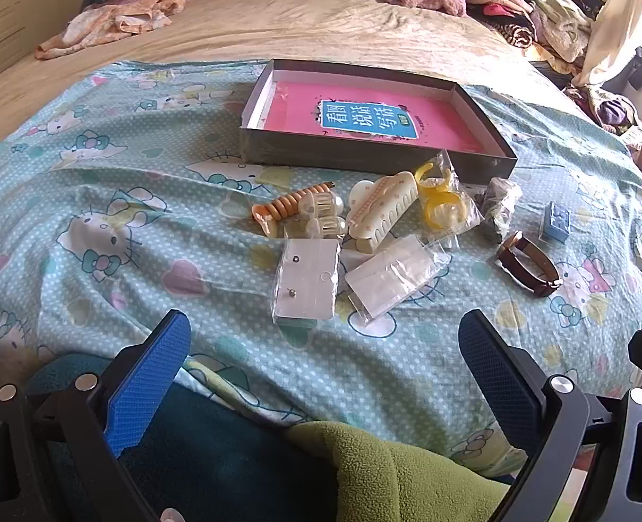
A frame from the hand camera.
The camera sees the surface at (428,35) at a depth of 784 millimetres.
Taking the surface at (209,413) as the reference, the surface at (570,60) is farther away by 962 millimetres.
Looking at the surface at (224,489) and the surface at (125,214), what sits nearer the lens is the surface at (224,489).
